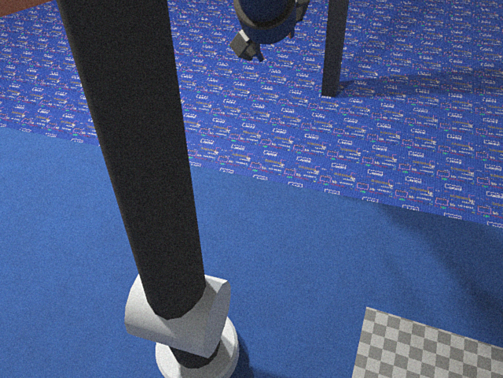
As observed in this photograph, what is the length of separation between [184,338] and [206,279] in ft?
0.219

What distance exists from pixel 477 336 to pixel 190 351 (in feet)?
1.375

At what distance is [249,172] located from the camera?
180.7cm

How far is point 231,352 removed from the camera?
1.876 feet

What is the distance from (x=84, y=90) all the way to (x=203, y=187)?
0.532 m

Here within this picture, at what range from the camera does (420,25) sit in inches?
98.49

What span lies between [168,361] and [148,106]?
409 mm

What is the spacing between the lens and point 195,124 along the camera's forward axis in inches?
80.01

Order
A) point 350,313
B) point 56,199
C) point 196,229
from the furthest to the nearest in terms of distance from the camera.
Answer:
point 56,199 → point 350,313 → point 196,229

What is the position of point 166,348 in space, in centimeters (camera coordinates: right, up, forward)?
(-11.9, -22.2, 58.1)

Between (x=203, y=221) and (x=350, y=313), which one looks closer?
(x=350, y=313)

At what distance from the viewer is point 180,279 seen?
0.411 metres

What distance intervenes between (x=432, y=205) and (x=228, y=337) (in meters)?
1.294

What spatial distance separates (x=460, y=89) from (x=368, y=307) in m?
1.824

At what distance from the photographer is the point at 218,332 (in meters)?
0.499

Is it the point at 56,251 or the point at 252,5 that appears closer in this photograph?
the point at 252,5

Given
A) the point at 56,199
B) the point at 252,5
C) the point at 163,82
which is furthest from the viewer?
the point at 56,199

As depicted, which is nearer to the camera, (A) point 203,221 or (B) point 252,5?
(B) point 252,5

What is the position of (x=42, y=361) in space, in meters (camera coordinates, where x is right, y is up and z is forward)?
(-0.310, -0.254, 0.615)

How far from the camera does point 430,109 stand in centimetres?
200.0

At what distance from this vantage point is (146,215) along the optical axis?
347mm

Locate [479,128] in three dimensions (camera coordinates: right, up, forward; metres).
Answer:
(1.038, 0.274, 1.896)

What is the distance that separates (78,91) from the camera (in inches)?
89.36
